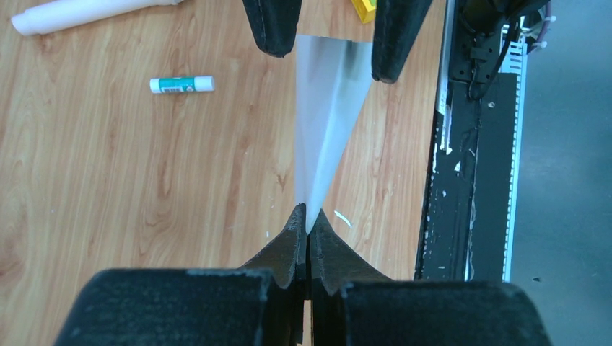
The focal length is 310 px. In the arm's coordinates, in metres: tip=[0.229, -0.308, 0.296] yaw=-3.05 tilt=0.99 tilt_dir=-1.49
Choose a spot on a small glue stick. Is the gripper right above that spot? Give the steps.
Small glue stick: at (181, 84)
Spot straight below the gripper: (305, 208)
Offset right in the picture ≈ -0.169 m
Offset up in the picture ≈ 0.162 m
Picture right, in the arm's axes = (cos(yaw), sin(yaw)) = (cos(-3.05), sin(-3.05)) = (-0.996, -0.091)
Picture up, in the arm's axes = (-sin(yaw), cos(yaw)) = (0.091, -0.996)
Move = offset right × picture right + offset up × picture up = -0.169 × (-0.996, -0.091) + 0.162 × (0.091, -0.996) = (0.183, -0.146) m
New position = tip + move = (0.229, -0.308) + (0.183, -0.146) = (0.412, -0.454) m
Length of the move = √(0.183² + (-0.146)²) = 0.234 m
Lined up (within 0.02 m)? 0.234 ≥ 0.02, so no
